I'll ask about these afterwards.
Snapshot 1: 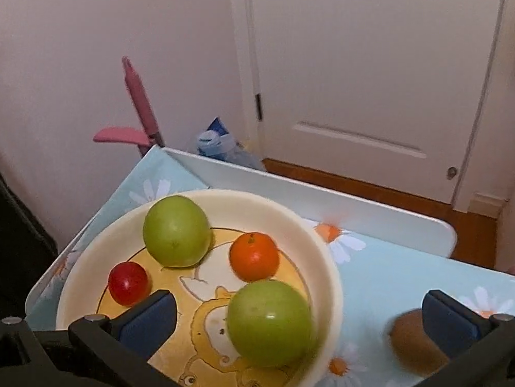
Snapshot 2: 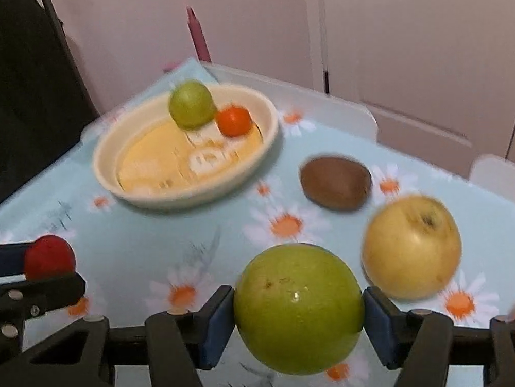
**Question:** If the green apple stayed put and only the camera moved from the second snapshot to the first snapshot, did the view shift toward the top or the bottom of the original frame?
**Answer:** the top

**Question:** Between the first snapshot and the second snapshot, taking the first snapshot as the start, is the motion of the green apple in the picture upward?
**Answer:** yes

